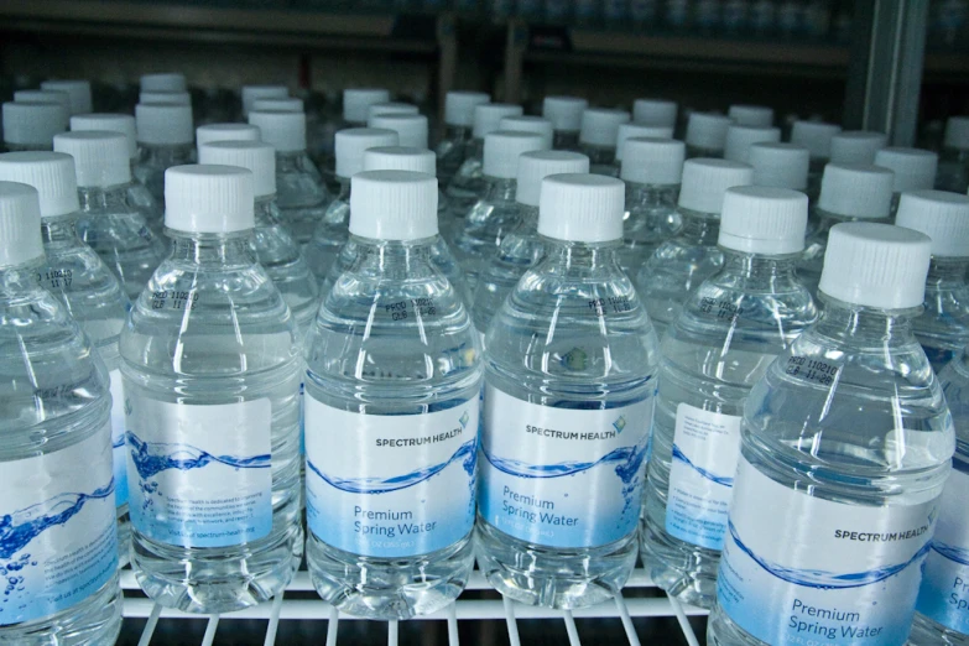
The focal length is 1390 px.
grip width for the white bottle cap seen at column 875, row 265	3.0 cm.
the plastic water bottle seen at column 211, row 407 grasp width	5.6 cm.
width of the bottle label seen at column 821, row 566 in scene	5.9 cm.
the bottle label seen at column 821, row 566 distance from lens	41.5 cm.
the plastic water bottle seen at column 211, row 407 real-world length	14.8 cm.
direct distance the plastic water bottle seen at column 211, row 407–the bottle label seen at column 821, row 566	19.4 cm.
